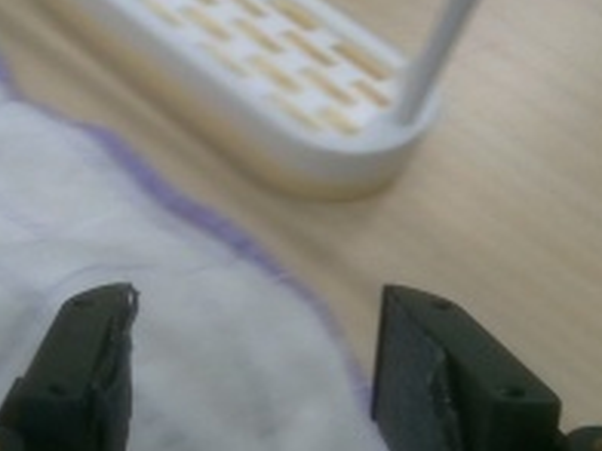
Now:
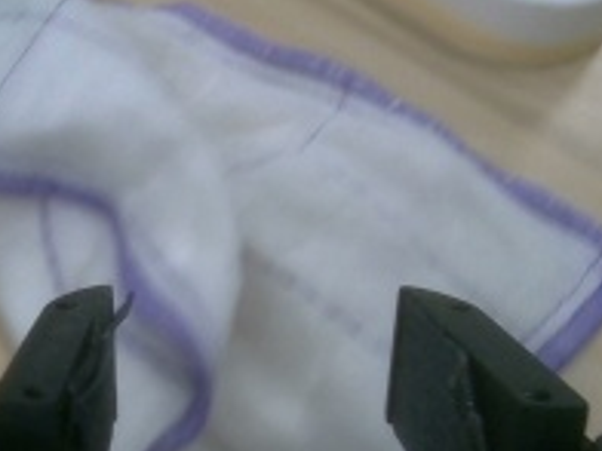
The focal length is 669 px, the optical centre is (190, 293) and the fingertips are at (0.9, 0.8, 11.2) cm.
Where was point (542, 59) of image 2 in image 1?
[338, 196]
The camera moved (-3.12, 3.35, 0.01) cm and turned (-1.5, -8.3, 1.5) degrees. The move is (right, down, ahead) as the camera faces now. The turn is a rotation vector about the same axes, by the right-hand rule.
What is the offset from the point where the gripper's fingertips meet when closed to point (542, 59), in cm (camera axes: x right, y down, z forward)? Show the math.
Match in image 1: (338, 196)
Lens distortion: small
Without the rotation = (338, 196) rotated by (1.5, 8.3, -1.5) degrees = (442, 168)
Disparity in y = 168 - 59 = 109 px
Pixels from centre = 168 - 293 = -125 px
Depth = (focal length * move down - pixels from centre * move ahead) / disparity = (669 * 3.35 - (-125) * 0.01) / 109 = (2241.15 - (-1.25)) / 109 = 2242.4 / 109 = 20.6 cm
Right of the camera = (x - centre x) * depth / focal length = (542 - 190) * 20.6 / 669 = 10.8 cm
Down from the camera = (y - centre y) * depth / focal length = (59 - 293) * 20.6 / 669 = -7.2 cm
From the fingertips = (right, down, depth) - fingertips = (10.8, -7.2, 20.6) - (0.9, 0.8, 11.2) = (9.9, -8.0, 9.4) cm
If I closed now, would that point be between the fingertips? no
